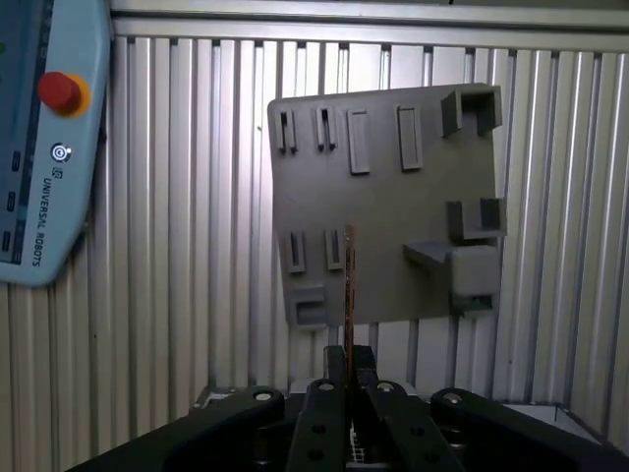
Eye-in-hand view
**Question:** Tell me the distance from the viewpoint to the point at (x=251, y=341). [inches]
**Answer:** 15.0 inches

**Question:** Checking: how far is the point at (x=260, y=54) from the point at (x=473, y=241), in inches?
**Answer:** 10.4 inches

**Question:** How far is the point at (x=473, y=241) from me, looking through this camera, in inches?
**Answer:** 14.2 inches

**Question:** Next, the distance between the point at (x=102, y=169) and the point at (x=85, y=41). [inches]
**Answer:** 4.3 inches

**Question:** For the log: distance between the point at (x=243, y=100) and the point at (x=298, y=192), in inches?
**Answer:** 4.0 inches

**Question:** What is the distance between the camera and the point at (x=260, y=54), in inches?
**Answer:** 14.2 inches

